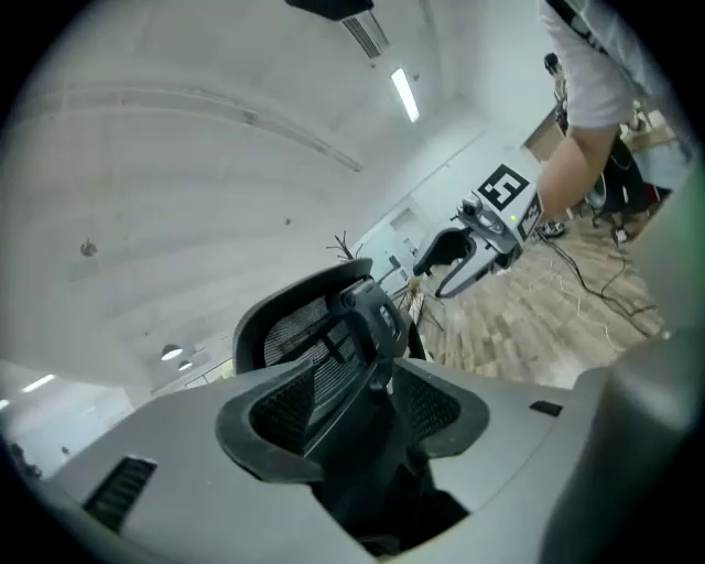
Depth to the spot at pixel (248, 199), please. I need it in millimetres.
2608
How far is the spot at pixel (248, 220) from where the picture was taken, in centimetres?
298.7
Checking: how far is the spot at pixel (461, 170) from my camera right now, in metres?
2.902
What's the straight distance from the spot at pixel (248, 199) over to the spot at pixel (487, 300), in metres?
4.583
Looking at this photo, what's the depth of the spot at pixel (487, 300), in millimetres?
2357
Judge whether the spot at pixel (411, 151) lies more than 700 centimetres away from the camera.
no
